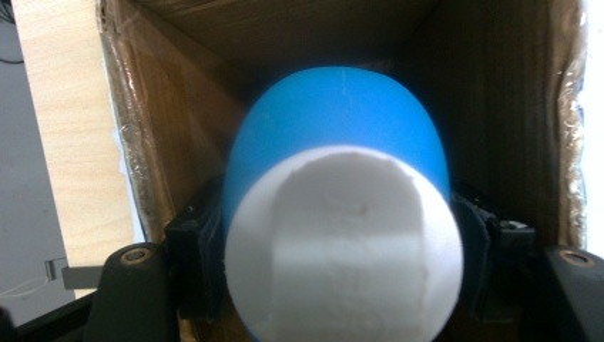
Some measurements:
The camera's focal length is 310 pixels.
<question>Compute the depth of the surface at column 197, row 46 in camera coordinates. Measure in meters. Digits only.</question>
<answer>0.093</answer>
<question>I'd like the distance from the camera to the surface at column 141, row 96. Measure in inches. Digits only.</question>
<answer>2.5</answer>
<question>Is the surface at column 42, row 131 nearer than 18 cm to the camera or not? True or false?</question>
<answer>False.</answer>
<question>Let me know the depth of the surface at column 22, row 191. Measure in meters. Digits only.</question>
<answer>1.029</answer>
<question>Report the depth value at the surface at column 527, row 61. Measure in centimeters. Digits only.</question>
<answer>6.2</answer>
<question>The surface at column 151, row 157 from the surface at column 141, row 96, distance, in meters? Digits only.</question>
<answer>0.013</answer>
